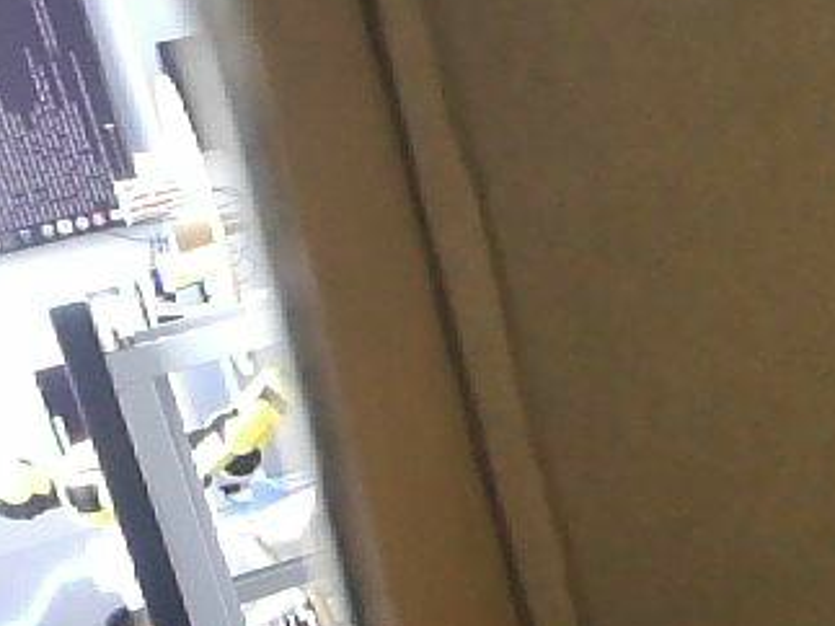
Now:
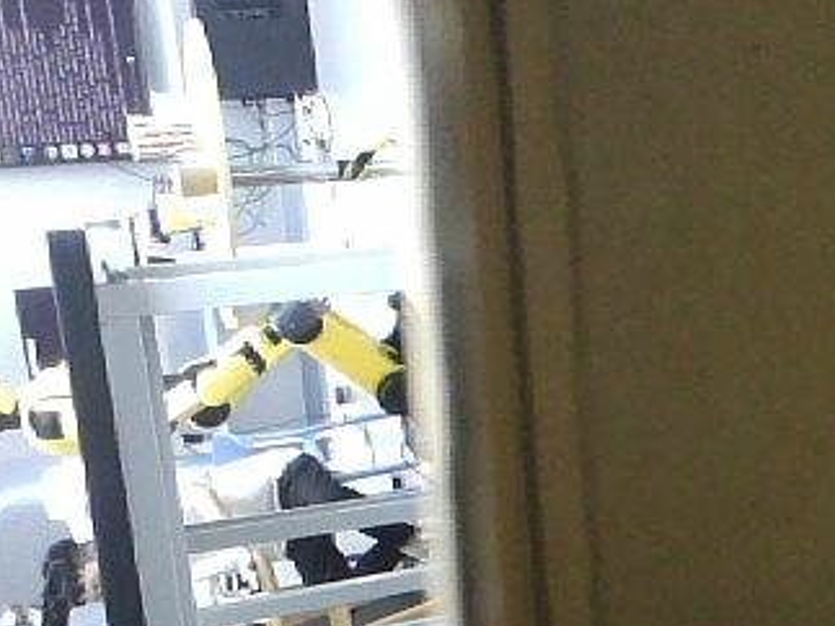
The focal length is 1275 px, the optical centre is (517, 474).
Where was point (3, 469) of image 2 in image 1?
[50, 549]
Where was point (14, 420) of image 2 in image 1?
[53, 499]
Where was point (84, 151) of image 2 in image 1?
[78, 224]
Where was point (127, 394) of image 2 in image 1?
[154, 455]
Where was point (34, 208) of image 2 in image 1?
[37, 288]
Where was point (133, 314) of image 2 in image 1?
[147, 376]
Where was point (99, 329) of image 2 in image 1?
[116, 396]
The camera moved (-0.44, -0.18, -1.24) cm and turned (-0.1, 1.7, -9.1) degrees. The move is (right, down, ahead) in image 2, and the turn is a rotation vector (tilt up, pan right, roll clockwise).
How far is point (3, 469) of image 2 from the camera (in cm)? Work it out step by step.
Same point in image 1: (50, 549)
Lens distortion: small
Corrected for the turn = (50, 549) rotated by (0.1, -1.7, 9.1) degrees = (1, 469)
Disparity in x = 1 - 3 = -2 px, too small to triangulate
Estimated depth ≈ 427.5 cm
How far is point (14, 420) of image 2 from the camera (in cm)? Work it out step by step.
Same point in image 1: (53, 499)
Lens distortion: small
Corrected for the turn = (53, 499) rotated by (0.1, -1.7, 9.1) degrees = (12, 419)
Disparity in x = 12 - 14 = -2 px, too small to triangulate
Estimated depth ≈ 273.0 cm
